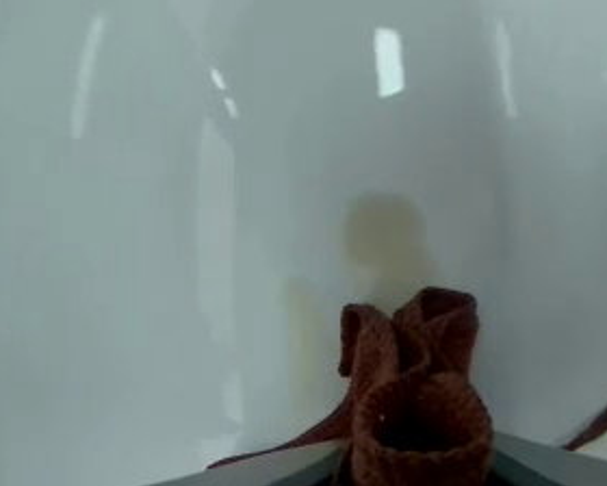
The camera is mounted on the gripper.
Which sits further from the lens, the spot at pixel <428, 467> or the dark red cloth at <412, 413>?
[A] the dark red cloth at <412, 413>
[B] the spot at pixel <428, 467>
A
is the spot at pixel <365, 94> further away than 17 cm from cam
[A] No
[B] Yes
A
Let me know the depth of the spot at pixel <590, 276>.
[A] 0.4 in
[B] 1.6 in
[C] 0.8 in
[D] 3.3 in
D
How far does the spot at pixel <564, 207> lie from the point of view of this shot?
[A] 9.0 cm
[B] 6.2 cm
A
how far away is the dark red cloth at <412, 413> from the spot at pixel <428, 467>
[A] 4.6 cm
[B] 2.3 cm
B
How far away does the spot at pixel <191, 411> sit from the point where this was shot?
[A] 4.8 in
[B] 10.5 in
A
